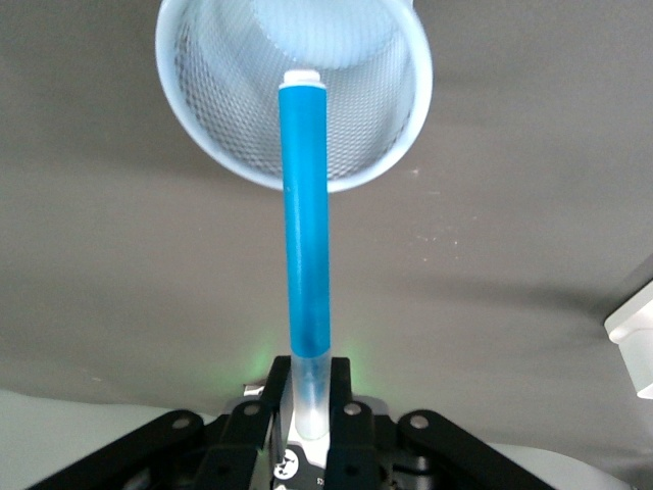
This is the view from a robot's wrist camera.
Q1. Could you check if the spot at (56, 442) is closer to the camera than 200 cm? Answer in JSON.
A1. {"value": true}

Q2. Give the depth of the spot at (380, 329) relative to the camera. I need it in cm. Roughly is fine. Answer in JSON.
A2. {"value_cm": 46}

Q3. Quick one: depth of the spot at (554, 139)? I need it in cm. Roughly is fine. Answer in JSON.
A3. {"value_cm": 25}

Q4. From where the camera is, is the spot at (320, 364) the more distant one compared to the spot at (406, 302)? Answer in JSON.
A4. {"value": false}

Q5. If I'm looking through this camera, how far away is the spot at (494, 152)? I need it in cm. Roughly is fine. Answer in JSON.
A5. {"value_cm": 26}

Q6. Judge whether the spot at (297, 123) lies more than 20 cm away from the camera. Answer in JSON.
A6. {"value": false}

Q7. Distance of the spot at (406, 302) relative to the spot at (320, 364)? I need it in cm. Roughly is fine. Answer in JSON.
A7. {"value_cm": 28}

